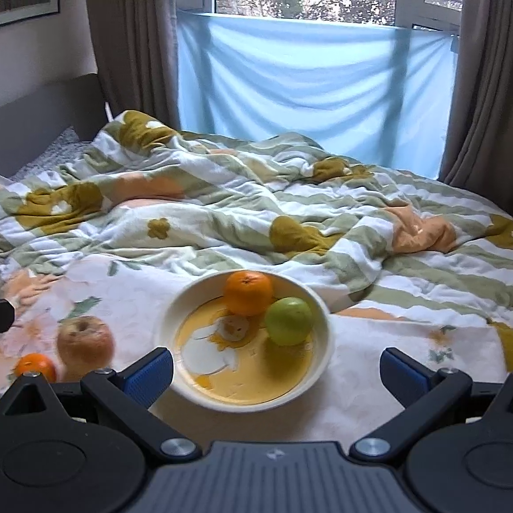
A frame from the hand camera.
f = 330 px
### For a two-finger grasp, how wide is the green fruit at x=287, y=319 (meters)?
about 0.052 m

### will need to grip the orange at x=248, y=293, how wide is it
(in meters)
about 0.058 m

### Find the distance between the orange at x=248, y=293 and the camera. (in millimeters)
about 379 mm

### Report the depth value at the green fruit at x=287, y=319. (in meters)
about 0.348 m

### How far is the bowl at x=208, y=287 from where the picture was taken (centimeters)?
about 41.7 cm

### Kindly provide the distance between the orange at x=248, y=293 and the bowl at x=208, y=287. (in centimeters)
about 6.6 cm

